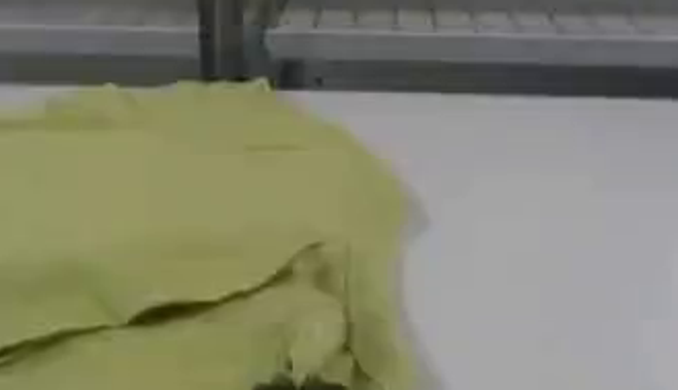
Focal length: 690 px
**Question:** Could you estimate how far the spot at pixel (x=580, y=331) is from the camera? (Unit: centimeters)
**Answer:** 28.6 centimeters.

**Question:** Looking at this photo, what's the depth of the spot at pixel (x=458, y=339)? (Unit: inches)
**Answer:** 11.0 inches.

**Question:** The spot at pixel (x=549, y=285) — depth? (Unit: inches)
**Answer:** 12.4 inches.

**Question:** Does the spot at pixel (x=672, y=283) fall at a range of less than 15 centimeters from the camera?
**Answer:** Nope.

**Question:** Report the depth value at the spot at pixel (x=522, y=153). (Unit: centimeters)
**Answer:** 44.9 centimeters.

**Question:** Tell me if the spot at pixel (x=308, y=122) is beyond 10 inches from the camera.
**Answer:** Yep.

